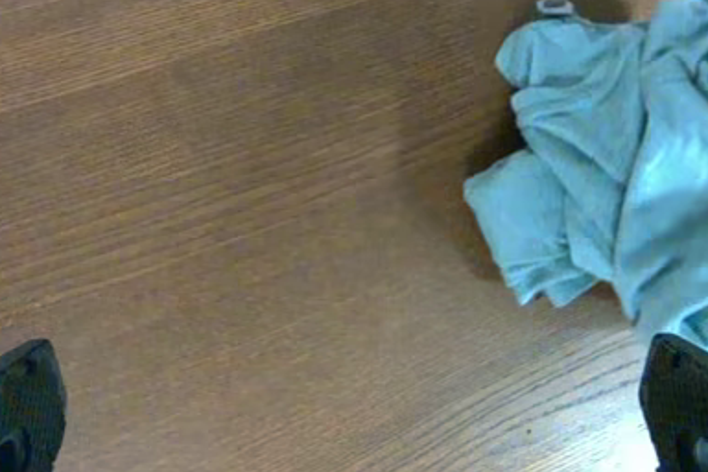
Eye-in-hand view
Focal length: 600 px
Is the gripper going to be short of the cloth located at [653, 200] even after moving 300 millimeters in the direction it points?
No.
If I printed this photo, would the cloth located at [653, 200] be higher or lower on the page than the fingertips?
Higher.
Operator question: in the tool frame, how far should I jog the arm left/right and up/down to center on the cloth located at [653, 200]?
Right: 139 millimeters / down: 68 millimeters.
